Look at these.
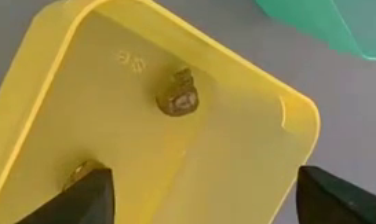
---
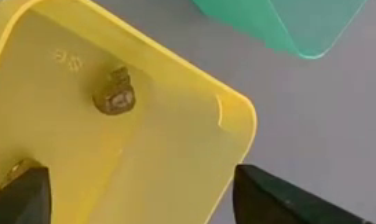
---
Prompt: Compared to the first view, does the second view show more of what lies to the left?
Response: No.

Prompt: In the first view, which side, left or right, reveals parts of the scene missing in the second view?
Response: Left.

